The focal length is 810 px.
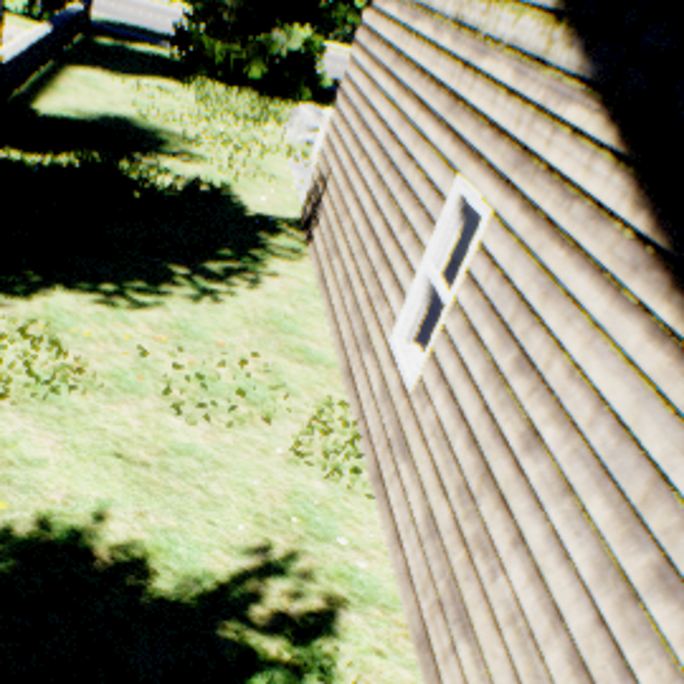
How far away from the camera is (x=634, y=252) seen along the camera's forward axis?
469 centimetres

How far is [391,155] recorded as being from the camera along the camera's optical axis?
990 centimetres

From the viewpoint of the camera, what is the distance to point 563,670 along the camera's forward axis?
4084 millimetres

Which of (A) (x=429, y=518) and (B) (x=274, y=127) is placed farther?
(B) (x=274, y=127)

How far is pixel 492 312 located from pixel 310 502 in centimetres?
219

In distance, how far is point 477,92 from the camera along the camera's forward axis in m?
7.71

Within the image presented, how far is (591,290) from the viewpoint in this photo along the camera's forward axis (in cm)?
497

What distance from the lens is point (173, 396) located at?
785 centimetres

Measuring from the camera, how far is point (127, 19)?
105 ft

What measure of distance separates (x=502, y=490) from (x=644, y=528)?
1.37 meters

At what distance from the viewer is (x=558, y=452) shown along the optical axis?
4.76 metres

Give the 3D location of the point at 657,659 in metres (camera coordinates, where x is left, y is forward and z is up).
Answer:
(-1.31, 3.54, -1.36)

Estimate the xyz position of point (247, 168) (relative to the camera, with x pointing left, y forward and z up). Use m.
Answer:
(2.00, 16.88, 3.30)

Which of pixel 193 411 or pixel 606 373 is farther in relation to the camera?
pixel 193 411

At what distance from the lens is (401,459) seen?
6981 mm

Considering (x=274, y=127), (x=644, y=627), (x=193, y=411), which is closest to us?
(x=644, y=627)

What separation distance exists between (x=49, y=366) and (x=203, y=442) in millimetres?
1745

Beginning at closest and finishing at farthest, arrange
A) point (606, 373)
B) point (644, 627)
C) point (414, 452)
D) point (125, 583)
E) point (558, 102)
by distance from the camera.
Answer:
point (644, 627) < point (606, 373) < point (125, 583) < point (558, 102) < point (414, 452)

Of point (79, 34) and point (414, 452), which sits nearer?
point (414, 452)

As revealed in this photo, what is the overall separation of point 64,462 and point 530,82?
4491mm

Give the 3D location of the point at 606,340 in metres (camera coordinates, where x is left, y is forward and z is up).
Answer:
(-1.34, 4.67, -0.05)

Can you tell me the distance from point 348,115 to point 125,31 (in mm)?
18188

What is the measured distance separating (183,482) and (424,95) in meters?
4.94
